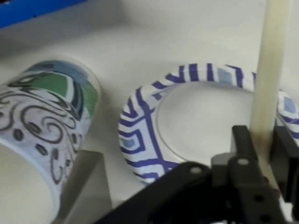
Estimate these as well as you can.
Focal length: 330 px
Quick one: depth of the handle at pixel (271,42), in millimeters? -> 149
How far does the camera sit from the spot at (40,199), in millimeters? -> 226
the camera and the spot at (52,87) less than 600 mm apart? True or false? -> True
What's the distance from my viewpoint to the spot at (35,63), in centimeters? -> 29.3
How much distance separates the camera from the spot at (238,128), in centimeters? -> 16.0
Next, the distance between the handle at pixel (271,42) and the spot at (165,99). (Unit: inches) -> 5.5
